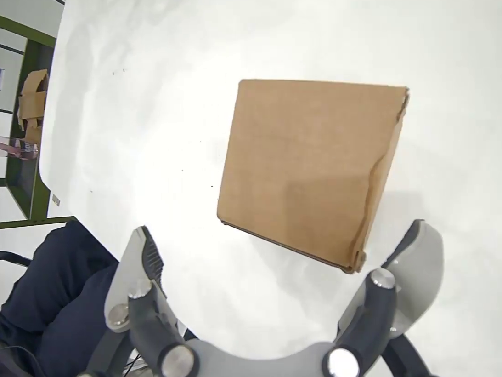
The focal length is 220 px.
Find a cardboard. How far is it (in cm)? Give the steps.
Pixel: (310, 153)
Opposite edges: (284, 246), (326, 82)
Size in pixels = sqrt((326 - 284)^2 + (246 - 82)^2) = 169 px
Real size: about 8.2 cm
Distance from the camera = focal length * real size / size in pixels = 220 * 8.2 / 169 = 10.7 cm
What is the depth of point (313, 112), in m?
0.103
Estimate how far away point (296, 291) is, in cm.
20.5
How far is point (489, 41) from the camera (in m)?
0.125
